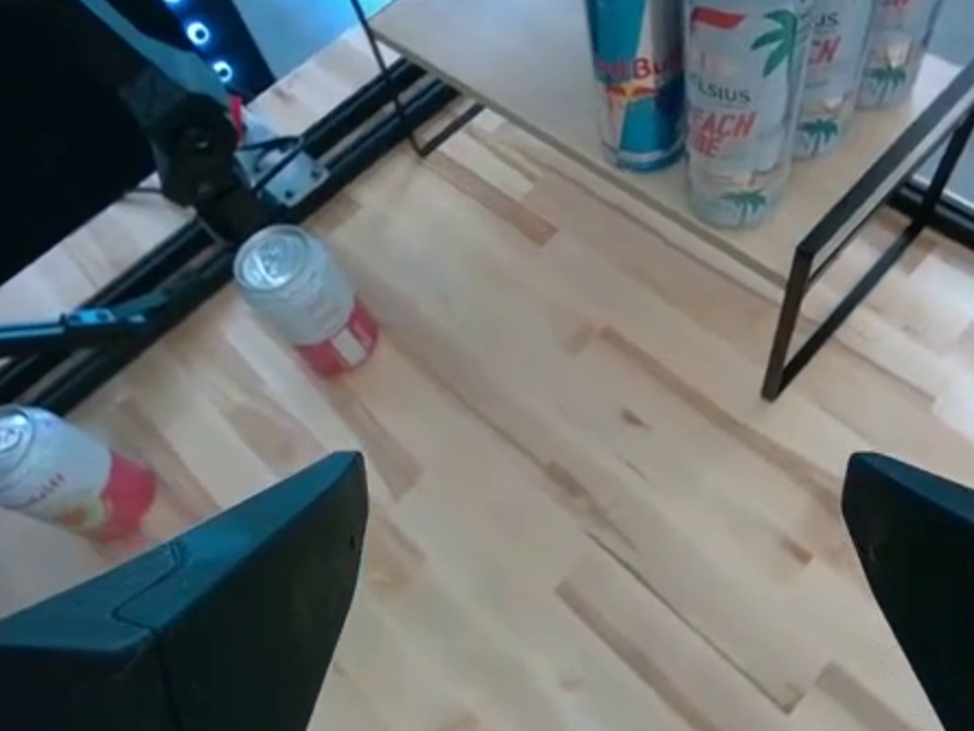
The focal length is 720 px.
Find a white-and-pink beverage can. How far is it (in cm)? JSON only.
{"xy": [31, 465], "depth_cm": 45.1}
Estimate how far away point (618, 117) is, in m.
0.41
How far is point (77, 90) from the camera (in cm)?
141.6
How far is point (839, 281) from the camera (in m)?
0.56
